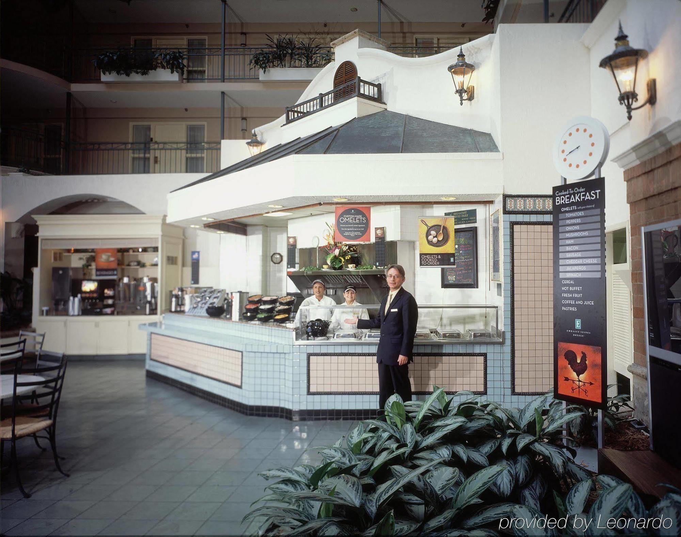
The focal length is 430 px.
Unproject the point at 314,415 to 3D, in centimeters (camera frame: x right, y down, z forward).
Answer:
(-32, 185, 546)

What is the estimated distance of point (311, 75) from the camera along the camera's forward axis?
9641 millimetres

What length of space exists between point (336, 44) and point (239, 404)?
6128 mm

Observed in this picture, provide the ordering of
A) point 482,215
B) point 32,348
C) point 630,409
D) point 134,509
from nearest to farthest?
point 134,509 → point 630,409 → point 482,215 → point 32,348

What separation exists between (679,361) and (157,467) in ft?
13.7

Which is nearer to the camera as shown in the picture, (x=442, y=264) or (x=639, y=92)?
(x=639, y=92)

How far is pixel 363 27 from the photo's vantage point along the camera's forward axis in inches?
224

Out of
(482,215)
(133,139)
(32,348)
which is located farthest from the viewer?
(133,139)

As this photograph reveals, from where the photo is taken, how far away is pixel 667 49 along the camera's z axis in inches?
125

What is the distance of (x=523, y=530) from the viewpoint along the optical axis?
148cm

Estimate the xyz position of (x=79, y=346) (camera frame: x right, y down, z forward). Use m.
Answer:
(-6.00, 1.80, 9.97)

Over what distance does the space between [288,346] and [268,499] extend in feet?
11.9

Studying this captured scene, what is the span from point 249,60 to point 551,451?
9568 mm

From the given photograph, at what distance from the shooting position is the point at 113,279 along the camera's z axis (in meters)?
10.4

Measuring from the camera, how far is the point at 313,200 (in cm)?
577

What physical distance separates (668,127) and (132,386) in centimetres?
798

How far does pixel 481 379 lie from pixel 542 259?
1636mm

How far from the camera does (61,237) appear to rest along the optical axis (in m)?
10.1

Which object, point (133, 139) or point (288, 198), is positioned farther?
point (133, 139)

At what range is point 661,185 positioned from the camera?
11.1 ft

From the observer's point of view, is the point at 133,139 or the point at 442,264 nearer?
the point at 442,264

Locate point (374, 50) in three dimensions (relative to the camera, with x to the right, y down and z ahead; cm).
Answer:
(54, -349, 692)

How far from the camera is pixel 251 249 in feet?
33.4
